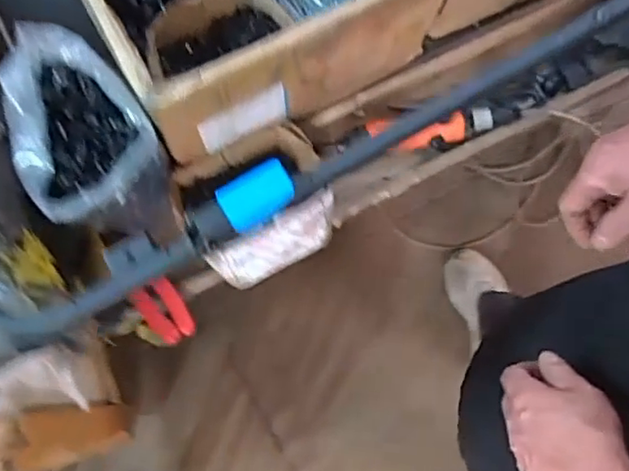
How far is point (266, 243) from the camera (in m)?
0.63
